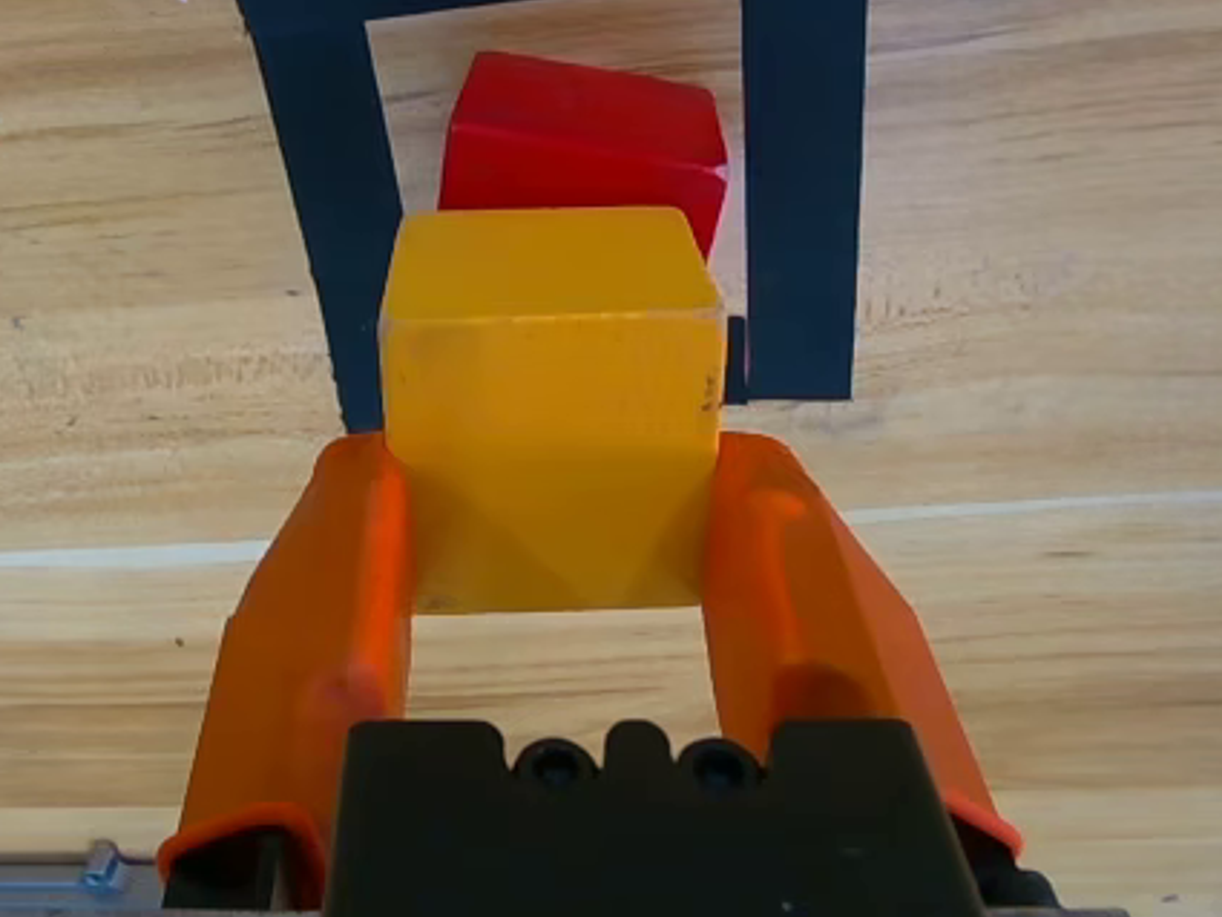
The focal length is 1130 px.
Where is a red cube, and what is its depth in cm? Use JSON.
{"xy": [587, 153], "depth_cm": 15.6}
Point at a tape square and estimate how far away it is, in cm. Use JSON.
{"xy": [803, 104], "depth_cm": 19.0}
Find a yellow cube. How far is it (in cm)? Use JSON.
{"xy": [550, 406], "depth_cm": 12.8}
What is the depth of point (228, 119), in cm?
20.0
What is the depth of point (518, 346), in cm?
12.5
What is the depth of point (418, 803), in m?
0.08
